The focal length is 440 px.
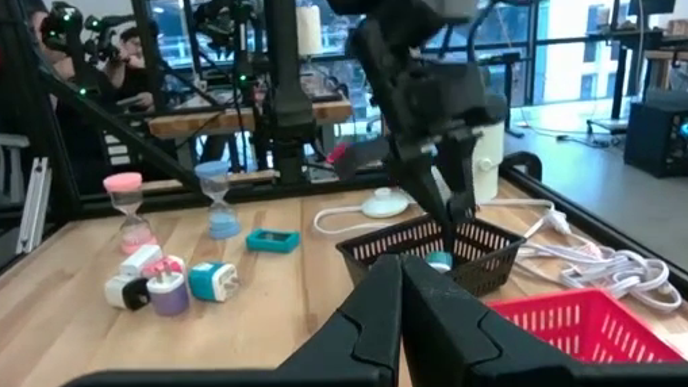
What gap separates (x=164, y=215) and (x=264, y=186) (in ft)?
0.537

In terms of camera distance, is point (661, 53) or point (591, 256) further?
point (661, 53)

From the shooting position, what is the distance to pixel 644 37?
10.886 feet

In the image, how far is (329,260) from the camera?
20.56 inches

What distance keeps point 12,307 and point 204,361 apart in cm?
26.1

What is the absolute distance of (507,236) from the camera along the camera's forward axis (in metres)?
0.432

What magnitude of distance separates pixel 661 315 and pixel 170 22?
149.74 inches

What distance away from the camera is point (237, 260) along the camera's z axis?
21.38 inches

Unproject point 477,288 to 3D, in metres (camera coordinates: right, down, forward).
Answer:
(0.129, 0.091, 0.415)

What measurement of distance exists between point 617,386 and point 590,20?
18.073ft

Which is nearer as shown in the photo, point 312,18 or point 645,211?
point 312,18

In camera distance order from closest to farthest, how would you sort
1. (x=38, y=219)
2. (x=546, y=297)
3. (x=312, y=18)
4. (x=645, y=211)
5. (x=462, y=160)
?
(x=546, y=297)
(x=462, y=160)
(x=38, y=219)
(x=312, y=18)
(x=645, y=211)

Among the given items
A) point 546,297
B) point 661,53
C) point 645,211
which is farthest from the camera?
point 661,53

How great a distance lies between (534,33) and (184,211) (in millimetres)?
4822

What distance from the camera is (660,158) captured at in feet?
9.414

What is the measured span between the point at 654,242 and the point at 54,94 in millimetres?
2489

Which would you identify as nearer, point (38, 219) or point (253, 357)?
point (253, 357)

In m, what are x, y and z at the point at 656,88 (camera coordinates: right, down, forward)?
(2.418, -0.812, 3.288)

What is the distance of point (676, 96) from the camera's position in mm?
2973

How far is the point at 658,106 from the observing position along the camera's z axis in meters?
2.883

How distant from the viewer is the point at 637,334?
0.281m

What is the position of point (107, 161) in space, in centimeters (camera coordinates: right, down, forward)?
(-92.8, -12.4, 177.1)

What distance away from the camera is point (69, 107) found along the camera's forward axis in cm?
67.3
